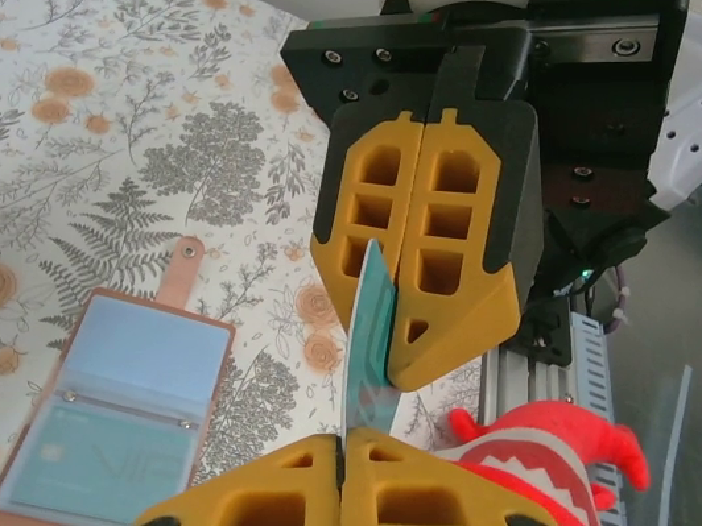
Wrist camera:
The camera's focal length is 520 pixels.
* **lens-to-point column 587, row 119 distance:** 14.1 cm.
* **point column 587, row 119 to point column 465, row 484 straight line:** 10.9 cm.
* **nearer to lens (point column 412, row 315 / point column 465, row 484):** Point column 465, row 484.
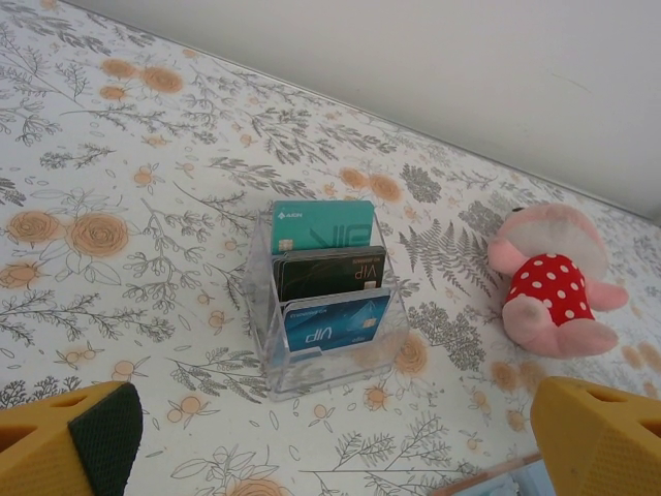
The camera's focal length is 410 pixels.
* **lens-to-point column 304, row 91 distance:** 53.6 cm.
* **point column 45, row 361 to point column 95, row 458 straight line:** 20.7 cm.
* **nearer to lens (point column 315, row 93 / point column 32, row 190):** Point column 32, row 190.
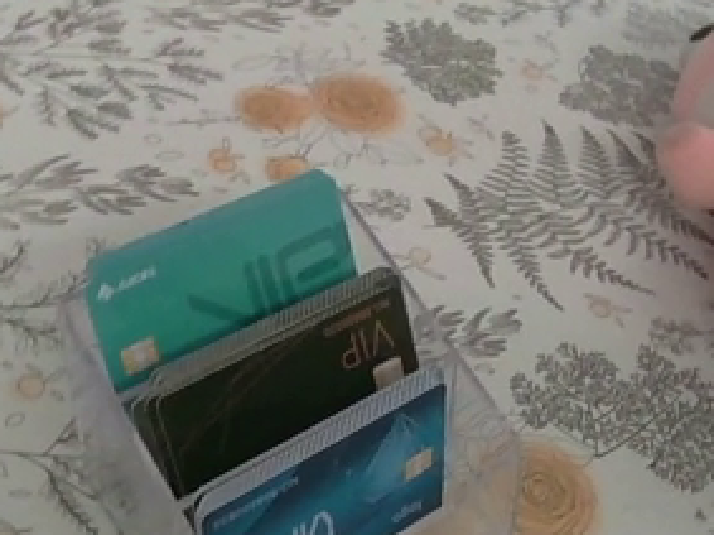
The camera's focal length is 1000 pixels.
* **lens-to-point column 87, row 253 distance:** 36.6 cm.
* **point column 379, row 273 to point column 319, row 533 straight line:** 8.0 cm.
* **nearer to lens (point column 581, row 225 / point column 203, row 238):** Point column 203, row 238.
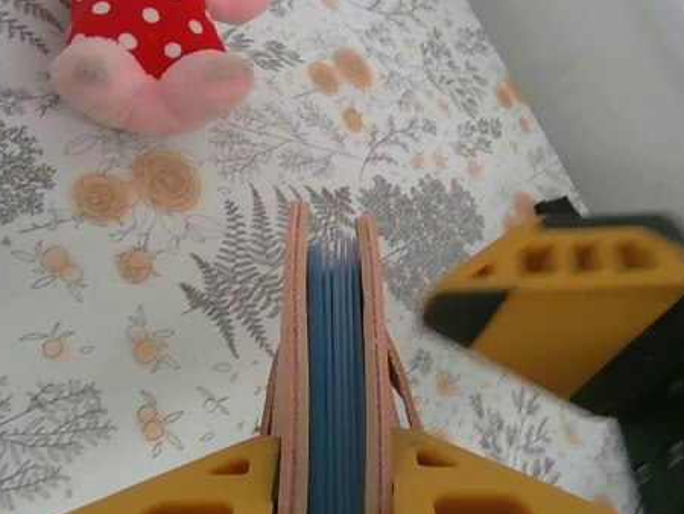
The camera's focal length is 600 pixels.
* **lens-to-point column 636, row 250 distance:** 15.6 cm.
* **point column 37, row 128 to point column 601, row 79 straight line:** 63.2 cm.
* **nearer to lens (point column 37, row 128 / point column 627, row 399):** Point column 627, row 399.
